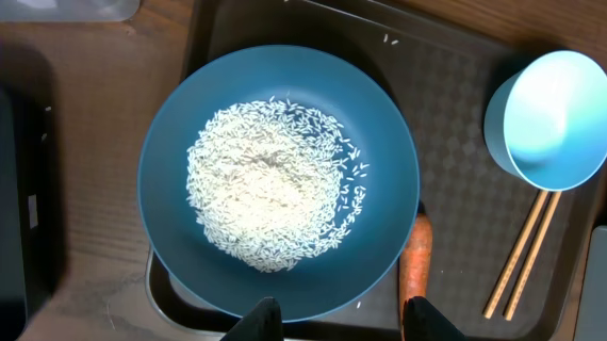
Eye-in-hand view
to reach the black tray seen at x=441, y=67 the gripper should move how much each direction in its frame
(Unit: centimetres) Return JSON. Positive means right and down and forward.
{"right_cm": 8.9, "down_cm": -3.6, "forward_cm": 26.3}

